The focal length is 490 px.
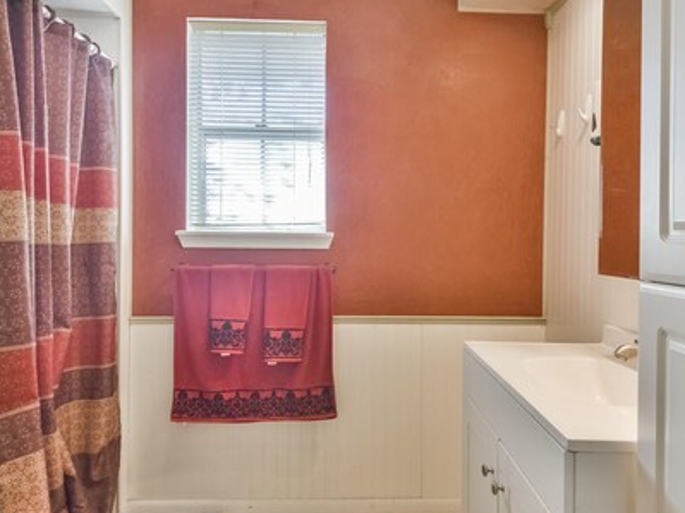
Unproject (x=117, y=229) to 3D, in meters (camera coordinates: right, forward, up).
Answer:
(-0.88, 1.94, 0.11)

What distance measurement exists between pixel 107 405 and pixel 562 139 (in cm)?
200

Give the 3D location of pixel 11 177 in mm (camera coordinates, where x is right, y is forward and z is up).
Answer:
(-832, 1241, 201)

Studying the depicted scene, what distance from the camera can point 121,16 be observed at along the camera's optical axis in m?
1.91

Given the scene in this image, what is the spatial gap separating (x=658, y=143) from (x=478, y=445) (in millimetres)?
1052

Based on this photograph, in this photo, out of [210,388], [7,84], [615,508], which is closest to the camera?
[615,508]

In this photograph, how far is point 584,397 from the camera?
1325 mm

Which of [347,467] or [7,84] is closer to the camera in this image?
[7,84]

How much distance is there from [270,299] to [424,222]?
0.72 meters

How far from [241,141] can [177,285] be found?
0.66m

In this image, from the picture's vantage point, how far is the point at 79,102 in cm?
167

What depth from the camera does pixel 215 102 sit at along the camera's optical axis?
6.79 ft

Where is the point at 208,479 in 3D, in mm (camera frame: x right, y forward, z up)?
(-558, 2092, -930)

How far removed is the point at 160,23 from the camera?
6.64 feet

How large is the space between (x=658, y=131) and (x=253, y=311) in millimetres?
1569

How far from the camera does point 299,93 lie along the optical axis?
207 cm

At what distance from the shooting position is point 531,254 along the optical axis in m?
2.09

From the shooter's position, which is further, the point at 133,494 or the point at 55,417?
the point at 133,494

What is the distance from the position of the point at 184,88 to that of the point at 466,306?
59.3 inches

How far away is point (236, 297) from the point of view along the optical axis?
1982mm

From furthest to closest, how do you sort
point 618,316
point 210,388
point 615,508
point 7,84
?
point 210,388, point 618,316, point 7,84, point 615,508

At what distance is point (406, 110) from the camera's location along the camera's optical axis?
80.4 inches

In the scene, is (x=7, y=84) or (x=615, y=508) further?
(x=7, y=84)
